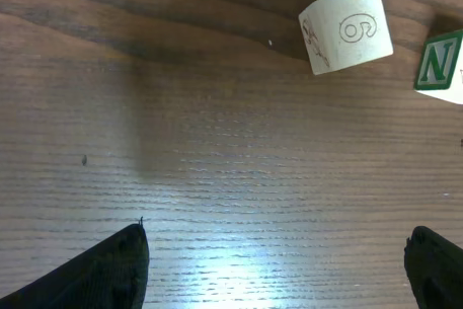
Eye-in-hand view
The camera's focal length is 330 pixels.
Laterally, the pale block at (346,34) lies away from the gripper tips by 30 mm to the right.
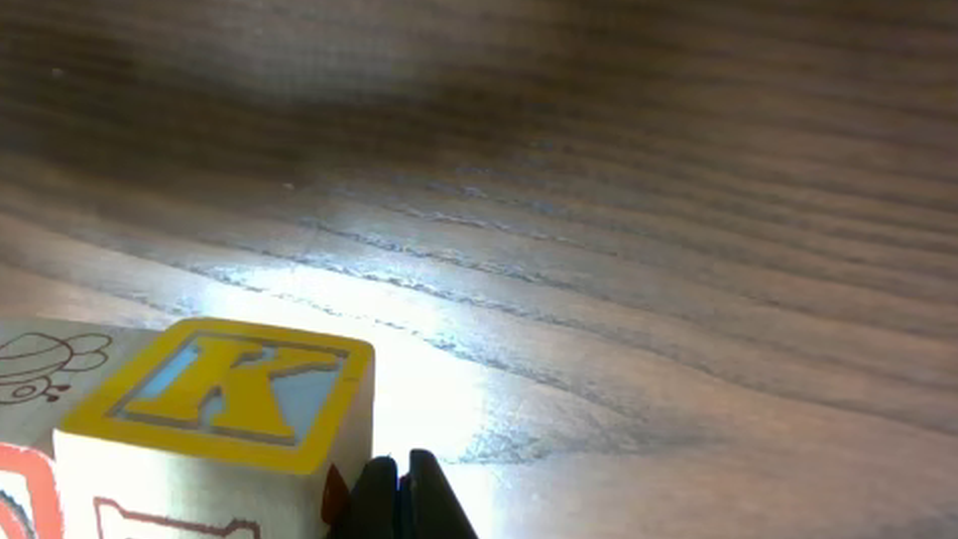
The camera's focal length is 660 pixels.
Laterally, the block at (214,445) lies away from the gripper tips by 19 mm to the left.
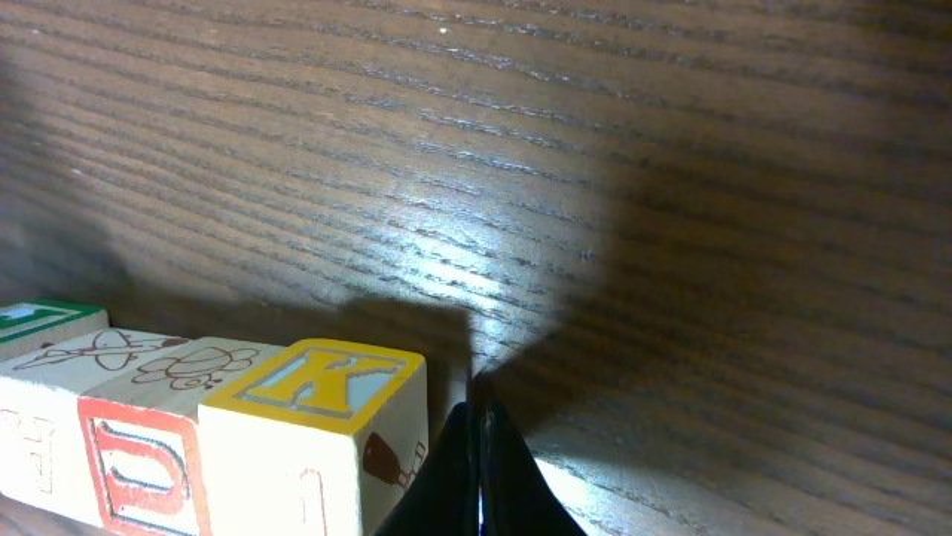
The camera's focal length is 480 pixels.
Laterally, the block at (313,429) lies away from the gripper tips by 24 mm to the left.
